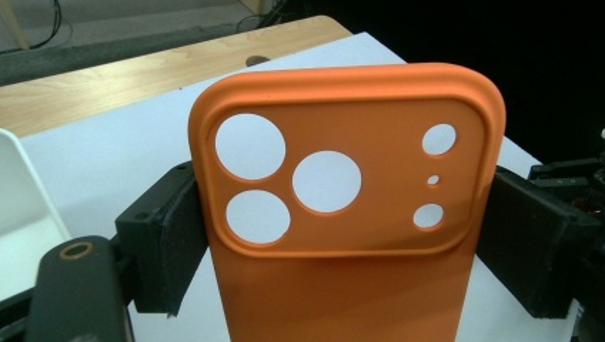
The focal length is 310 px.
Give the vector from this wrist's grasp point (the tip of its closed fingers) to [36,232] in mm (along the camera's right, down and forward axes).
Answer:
(-226, 48, 138)

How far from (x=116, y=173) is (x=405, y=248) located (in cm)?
30.2

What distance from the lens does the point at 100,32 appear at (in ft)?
4.63

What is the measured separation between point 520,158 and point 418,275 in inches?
20.34

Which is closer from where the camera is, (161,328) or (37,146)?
(161,328)

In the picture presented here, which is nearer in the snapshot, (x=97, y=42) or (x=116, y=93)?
(x=116, y=93)

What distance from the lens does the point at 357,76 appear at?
6.5cm

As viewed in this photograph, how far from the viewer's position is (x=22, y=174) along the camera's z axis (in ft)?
0.70

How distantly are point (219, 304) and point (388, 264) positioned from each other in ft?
0.70

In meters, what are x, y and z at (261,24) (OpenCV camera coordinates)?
(-0.198, -0.712, 1.501)

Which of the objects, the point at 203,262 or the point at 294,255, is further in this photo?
the point at 203,262

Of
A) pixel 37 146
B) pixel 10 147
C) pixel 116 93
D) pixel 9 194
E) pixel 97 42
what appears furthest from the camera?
pixel 97 42

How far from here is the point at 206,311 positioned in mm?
248

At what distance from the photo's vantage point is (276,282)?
0.08 meters

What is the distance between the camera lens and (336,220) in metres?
0.08

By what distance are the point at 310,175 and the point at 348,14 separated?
1.27 meters

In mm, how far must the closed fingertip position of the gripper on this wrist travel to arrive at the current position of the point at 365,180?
39

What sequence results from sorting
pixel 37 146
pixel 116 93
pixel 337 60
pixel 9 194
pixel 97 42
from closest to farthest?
pixel 9 194 < pixel 37 146 < pixel 116 93 < pixel 337 60 < pixel 97 42

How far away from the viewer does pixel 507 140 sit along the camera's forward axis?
1.675 ft

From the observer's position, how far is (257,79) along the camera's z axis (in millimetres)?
66

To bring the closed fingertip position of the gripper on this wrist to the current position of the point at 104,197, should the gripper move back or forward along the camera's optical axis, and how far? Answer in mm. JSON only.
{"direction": "forward", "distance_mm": 169}

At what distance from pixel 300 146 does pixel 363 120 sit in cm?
1.5

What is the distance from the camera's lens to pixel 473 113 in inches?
2.59

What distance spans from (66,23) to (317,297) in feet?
5.97

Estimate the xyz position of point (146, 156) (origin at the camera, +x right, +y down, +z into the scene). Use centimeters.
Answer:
(-16.1, -1.6, 31.8)

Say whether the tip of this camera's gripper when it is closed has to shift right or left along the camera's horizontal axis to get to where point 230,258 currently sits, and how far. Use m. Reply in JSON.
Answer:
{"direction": "left", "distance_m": 0.029}

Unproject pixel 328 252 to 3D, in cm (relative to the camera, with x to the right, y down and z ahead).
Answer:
(0.7, 2.1, 7.9)
